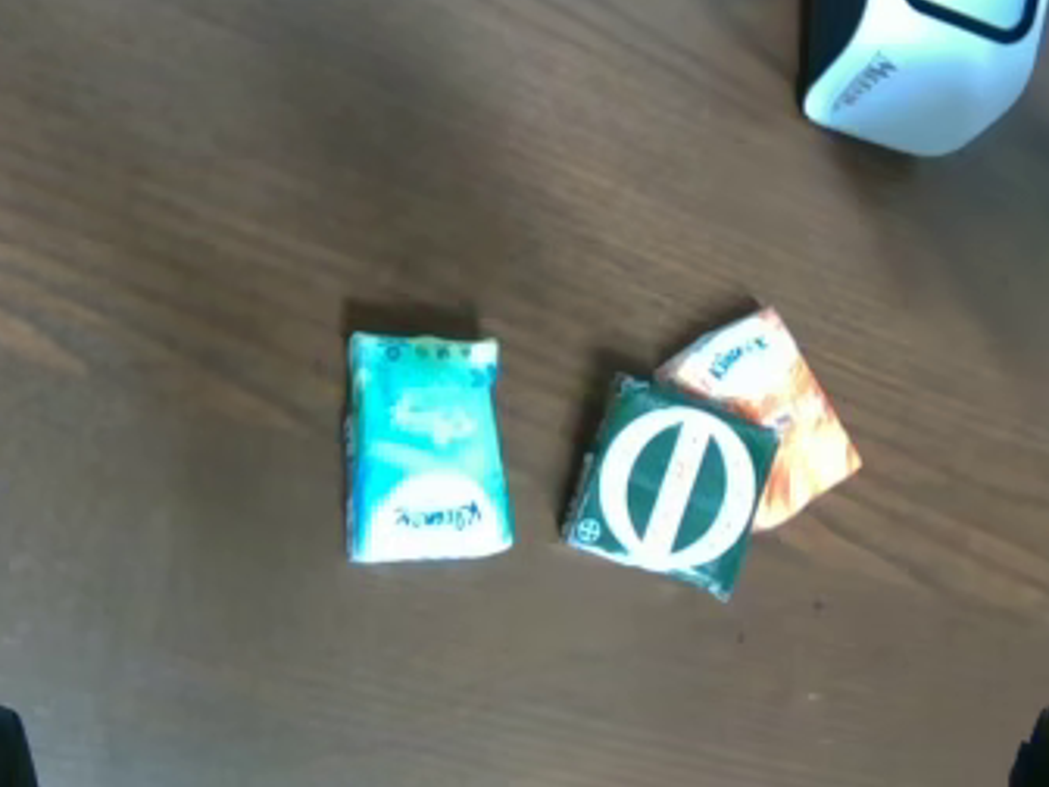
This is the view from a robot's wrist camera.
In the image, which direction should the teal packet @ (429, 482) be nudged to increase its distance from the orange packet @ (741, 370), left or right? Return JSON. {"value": "left"}
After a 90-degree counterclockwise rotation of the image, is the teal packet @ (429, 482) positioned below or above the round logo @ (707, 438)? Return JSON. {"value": "below"}
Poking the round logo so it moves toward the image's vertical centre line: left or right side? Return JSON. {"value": "right"}
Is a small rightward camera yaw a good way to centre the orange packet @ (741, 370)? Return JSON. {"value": "yes"}
